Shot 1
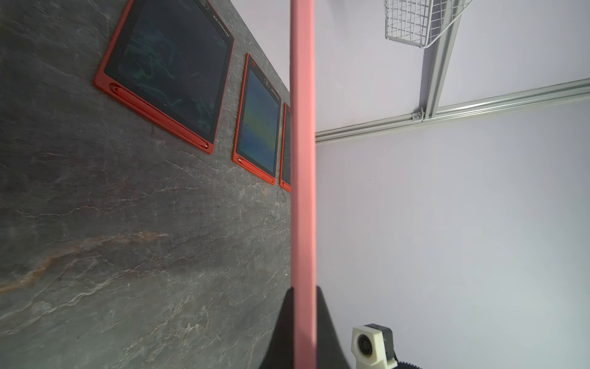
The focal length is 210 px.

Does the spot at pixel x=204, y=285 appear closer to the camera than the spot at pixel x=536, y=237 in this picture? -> Yes.
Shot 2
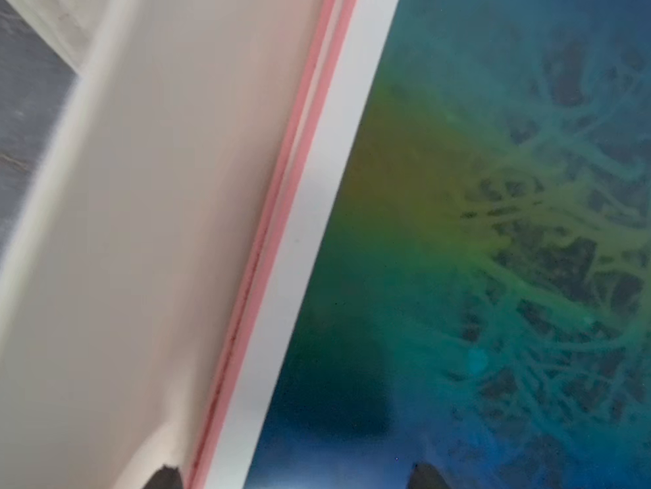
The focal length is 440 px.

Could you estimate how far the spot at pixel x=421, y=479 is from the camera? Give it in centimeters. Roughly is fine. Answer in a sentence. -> I'd say 9 centimeters.
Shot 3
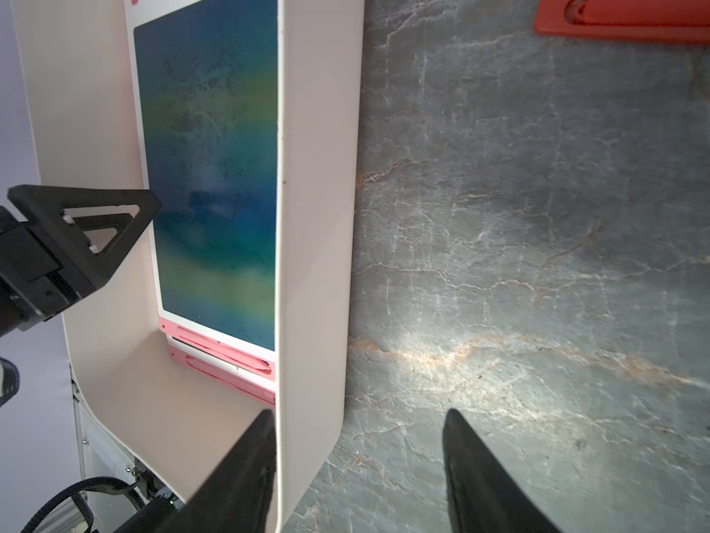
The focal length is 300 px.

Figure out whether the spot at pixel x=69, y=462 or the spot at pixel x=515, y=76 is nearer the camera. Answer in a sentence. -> The spot at pixel x=515, y=76 is closer.
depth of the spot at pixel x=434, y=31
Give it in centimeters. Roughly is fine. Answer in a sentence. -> I'd estimate 15 centimeters.
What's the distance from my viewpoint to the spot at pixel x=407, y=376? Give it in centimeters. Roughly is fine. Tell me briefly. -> Roughly 19 centimeters from the viewpoint.
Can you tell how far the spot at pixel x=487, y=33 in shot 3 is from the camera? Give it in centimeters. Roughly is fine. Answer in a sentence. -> That's 14 centimeters.
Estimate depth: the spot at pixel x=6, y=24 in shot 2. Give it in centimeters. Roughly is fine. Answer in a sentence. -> It's about 10 centimeters away.
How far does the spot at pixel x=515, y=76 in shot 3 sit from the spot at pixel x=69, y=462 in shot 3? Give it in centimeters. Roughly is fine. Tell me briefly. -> Around 81 centimeters, point to point.
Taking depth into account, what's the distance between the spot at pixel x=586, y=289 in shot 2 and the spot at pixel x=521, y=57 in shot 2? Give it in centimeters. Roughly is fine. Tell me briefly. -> Looks like 6 centimeters.
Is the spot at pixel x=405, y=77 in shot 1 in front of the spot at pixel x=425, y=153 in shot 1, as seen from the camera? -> Yes.
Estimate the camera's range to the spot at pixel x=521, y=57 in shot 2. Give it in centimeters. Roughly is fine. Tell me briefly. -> 11 centimeters or so.
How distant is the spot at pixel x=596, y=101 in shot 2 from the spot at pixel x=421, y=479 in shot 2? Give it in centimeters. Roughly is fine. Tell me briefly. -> Best guess: 9 centimeters.
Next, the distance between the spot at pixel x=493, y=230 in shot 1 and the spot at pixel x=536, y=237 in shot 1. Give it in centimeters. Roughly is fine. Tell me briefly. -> Straight line: 9 centimeters.
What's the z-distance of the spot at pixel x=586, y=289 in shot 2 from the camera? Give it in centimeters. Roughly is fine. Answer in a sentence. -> I'd estimate 12 centimeters.
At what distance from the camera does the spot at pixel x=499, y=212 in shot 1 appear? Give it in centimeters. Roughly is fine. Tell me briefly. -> Estimated at 58 centimeters.
